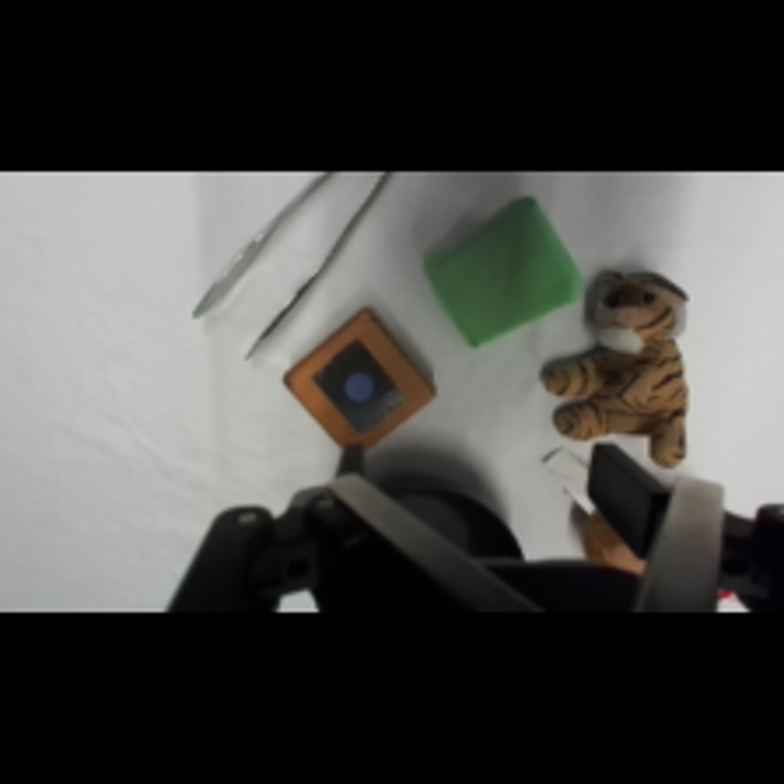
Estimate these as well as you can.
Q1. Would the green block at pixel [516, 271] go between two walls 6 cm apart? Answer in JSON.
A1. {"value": false}

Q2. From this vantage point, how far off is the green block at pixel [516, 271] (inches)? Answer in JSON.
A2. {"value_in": 11.7}

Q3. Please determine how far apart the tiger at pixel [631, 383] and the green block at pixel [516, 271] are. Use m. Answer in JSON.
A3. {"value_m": 0.124}

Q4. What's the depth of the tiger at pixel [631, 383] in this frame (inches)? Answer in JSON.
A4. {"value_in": 12.6}

